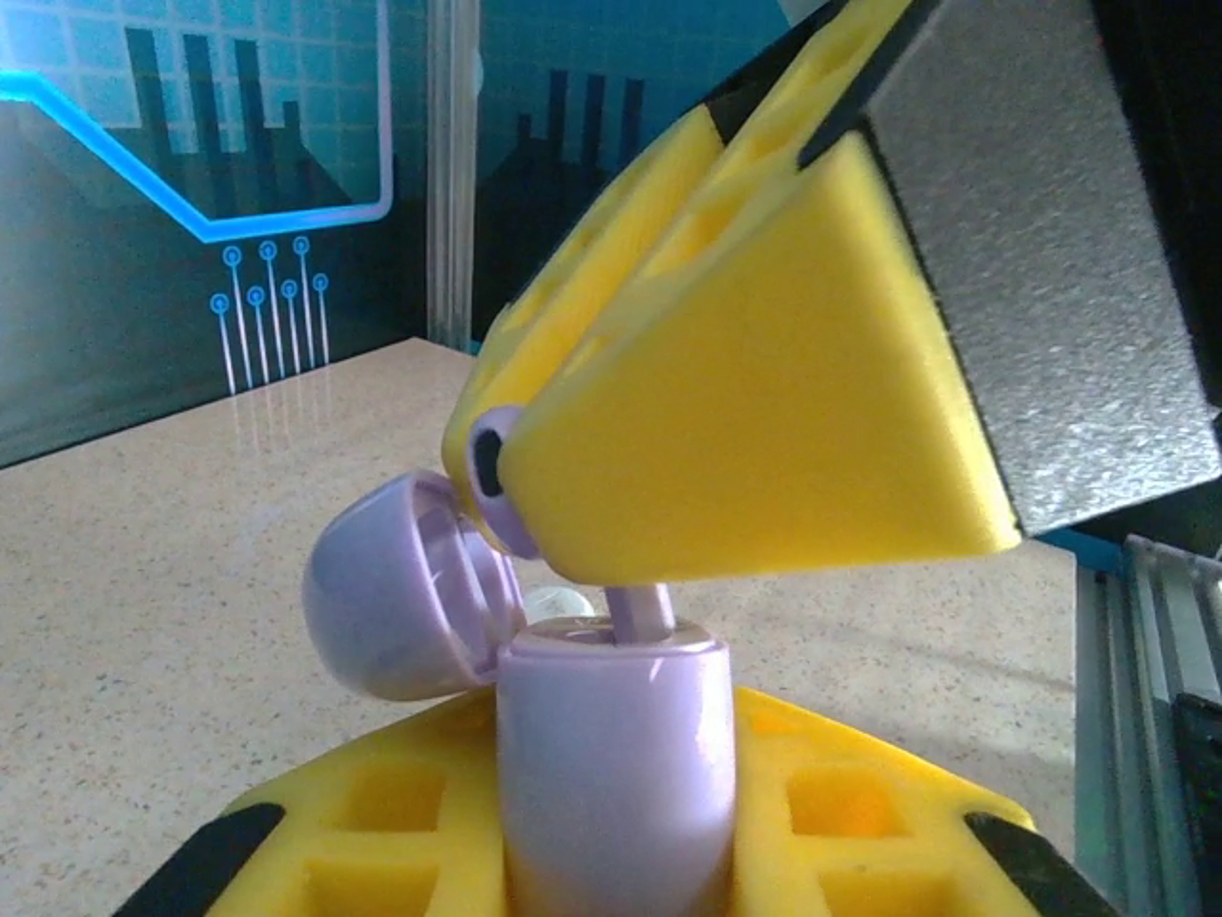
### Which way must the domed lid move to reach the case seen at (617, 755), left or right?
right

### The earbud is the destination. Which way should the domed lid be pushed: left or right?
right

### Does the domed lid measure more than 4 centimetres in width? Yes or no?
No.

